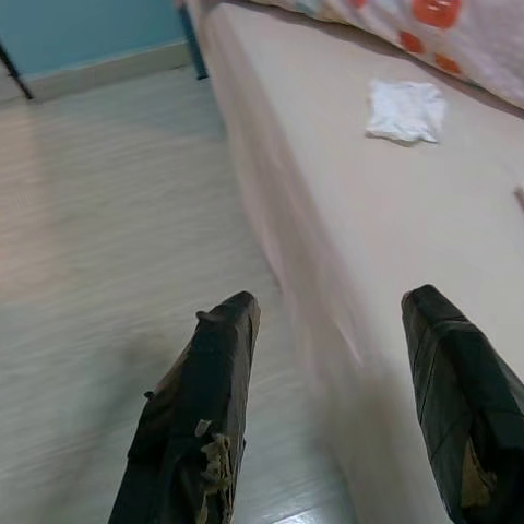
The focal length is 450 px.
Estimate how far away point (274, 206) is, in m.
0.477
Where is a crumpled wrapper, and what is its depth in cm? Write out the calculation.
Location: (404, 111)
Opposite edges: (370, 108), (445, 115)
Apparent span = √((445 − 370)² + (115 − 108)²) = 75 px
Physical span ≈ 6.9 cm
Distance from the camera = focal length × physical span / apparent span = 450 × 6.9 / 75 = 41.4 cm
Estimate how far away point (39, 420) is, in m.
0.780
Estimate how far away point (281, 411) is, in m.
0.702
